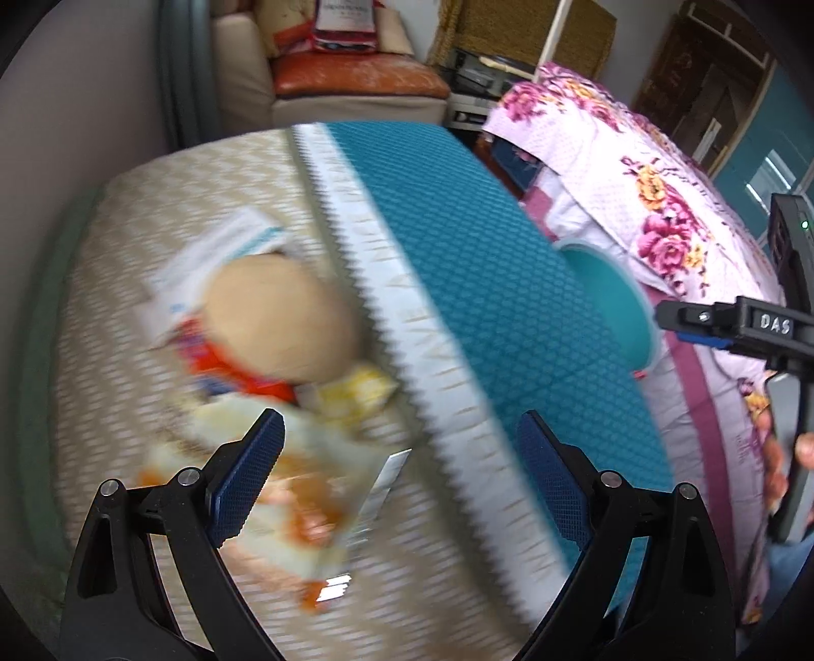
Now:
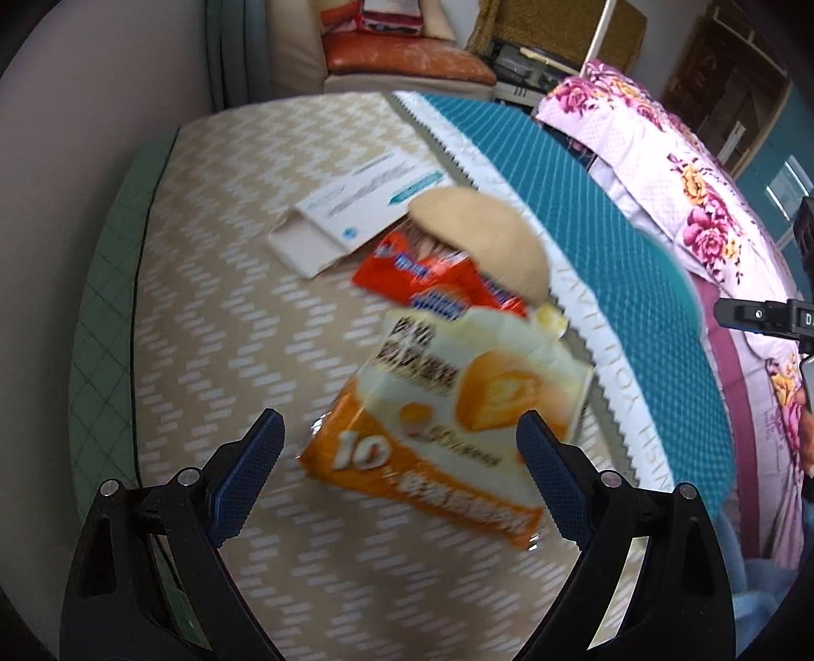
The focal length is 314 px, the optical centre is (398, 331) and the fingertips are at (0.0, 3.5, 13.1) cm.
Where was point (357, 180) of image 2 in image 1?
[199, 248]
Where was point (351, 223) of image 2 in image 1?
[181, 298]
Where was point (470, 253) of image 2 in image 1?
[221, 340]
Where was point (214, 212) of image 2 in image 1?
[108, 280]
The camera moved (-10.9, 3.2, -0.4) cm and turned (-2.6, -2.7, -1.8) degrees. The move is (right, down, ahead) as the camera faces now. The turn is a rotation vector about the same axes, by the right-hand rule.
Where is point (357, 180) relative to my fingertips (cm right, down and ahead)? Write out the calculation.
Same point in image 1: (199, 248)
Lens distortion: too large to triangulate
Estimated depth ~ 20.5 cm
Right of the camera ~ -2.9 cm
Down from the camera ~ -10.8 cm
Offset = (right, down, depth) - fingertips = (-2.9, -10.8, 20.5) - (0.0, 3.5, 13.1) = (-2.9, -14.3, 7.4) cm
If I closed now, would that point be between the fingertips? no
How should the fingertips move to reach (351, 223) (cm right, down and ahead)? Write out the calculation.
Same point in image 1: (181, 298)
Lens distortion: too large to triangulate
Estimated depth ~ 18.7 cm
Right of the camera ~ -2.9 cm
Down from the camera ~ -6.7 cm
Offset = (right, down, depth) - fingertips = (-2.9, -6.7, 18.7) - (0.0, 3.5, 13.1) = (-2.9, -10.2, 5.6) cm
If I closed now, would that point be between the fingertips? no
